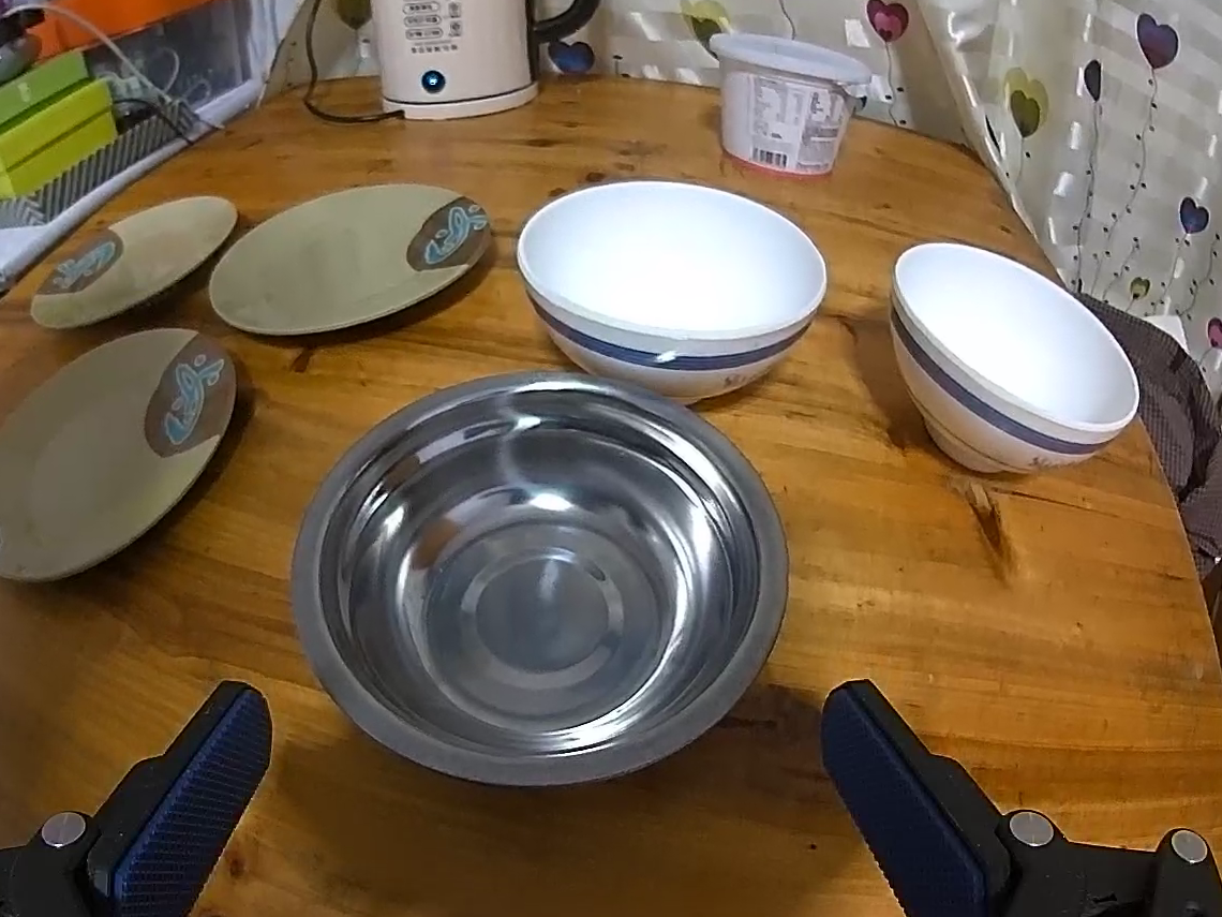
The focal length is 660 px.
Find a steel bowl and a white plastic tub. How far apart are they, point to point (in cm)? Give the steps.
Steel bowl: pixel (539, 578), depth ≈ 20.5 cm
White plastic tub: pixel (789, 99), depth ≈ 35.9 cm
Offset in the image plane ≈ 33.4 cm
Depth offset = 35.9 − 20.5 = 15.4 cm
Total distance = √(offset in the image plane² + depth offset²) = √(33.4² + 15.4²) = 36.8 cm
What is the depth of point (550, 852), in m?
0.154
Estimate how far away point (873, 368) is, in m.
0.272
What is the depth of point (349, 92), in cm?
59.5
